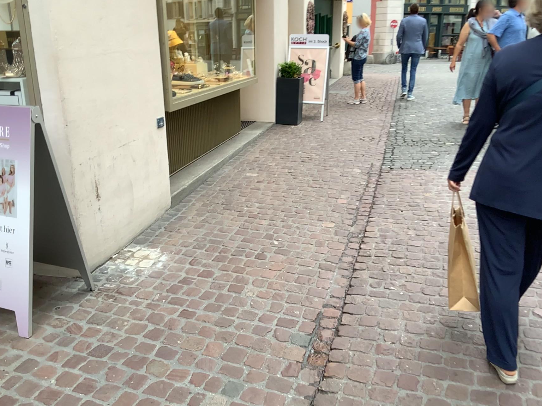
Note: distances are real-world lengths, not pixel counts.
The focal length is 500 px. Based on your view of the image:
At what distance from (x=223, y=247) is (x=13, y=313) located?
4.53 feet

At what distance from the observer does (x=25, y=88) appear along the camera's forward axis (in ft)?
9.14

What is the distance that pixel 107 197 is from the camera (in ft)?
10.4

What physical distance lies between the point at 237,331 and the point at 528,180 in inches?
58.3

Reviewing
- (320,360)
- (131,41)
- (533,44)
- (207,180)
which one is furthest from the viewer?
(207,180)

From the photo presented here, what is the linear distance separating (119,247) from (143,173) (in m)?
0.58

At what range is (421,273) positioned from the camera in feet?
9.99

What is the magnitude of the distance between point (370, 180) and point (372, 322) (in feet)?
8.21

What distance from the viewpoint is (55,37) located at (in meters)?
2.57

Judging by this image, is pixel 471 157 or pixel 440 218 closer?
pixel 471 157

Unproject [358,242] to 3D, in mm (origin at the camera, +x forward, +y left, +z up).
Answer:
(3544, -612, -276)

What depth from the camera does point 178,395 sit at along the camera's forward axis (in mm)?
2084

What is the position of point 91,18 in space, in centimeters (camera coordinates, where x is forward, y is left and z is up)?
(284, 103, 106)

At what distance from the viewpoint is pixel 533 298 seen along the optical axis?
2.76 meters

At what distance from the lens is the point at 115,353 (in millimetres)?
2330

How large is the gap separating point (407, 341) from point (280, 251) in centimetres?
120

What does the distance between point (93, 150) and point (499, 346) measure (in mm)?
2353

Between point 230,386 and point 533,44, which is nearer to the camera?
point 533,44

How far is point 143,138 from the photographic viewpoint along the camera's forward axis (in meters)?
3.57

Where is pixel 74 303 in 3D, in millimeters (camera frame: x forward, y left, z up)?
(2723, 1071, -550)

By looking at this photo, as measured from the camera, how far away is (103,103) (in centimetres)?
302

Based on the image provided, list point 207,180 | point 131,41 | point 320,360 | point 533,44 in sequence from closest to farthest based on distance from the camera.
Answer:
1. point 533,44
2. point 320,360
3. point 131,41
4. point 207,180

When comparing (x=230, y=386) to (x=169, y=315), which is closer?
(x=230, y=386)
